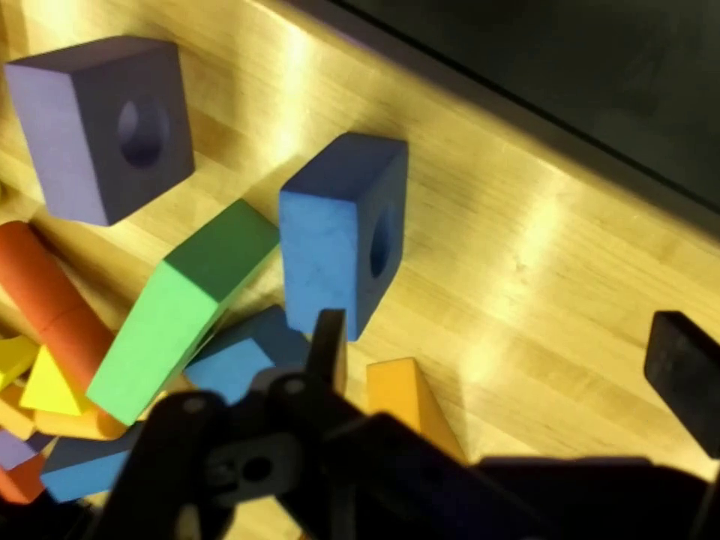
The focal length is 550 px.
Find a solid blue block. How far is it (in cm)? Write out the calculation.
Pixel: (84, 463)
Edge pixels: (89, 440), (99, 491)
Apparent size = sqrt((99 - 89)^2 + (491 - 440)^2) = 52 px
Physical size: about 4.4 cm
Depth = focal length * physical size / apparent size = 550 * 4.4 / 52 = 46.5 cm
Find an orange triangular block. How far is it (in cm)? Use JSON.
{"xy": [397, 387], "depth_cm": 35.7}
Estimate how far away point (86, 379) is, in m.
0.382
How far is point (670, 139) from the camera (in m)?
1.192
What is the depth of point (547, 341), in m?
0.320
